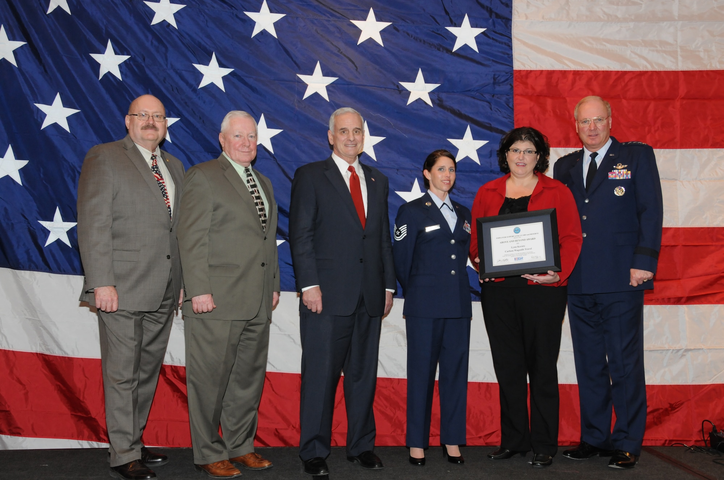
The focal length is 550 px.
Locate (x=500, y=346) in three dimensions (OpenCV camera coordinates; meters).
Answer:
(0.79, 0.61, 3.12)

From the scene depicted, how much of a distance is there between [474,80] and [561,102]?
626 mm

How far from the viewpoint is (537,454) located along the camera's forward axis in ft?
9.99

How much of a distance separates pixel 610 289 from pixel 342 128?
5.82ft

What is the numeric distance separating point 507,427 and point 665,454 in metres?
1.07

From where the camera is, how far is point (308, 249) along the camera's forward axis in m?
2.89

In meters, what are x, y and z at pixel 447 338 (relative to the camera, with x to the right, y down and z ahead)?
(0.48, 0.56, 3.12)

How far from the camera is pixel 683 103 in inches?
149

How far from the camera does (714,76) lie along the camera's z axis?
378 cm

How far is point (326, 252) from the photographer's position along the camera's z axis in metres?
2.95

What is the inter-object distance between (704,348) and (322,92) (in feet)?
10.1

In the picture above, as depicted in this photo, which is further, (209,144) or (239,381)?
(209,144)

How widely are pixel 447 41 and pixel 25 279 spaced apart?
10.4 feet

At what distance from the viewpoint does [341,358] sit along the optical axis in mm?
2980

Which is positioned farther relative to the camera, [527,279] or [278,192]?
[278,192]

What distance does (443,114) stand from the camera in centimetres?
375

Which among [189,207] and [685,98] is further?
[685,98]

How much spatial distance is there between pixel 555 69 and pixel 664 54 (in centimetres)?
76

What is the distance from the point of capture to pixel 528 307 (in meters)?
3.04

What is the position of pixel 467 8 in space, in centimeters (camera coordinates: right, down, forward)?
(73, -160, 378)

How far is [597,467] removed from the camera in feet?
9.98
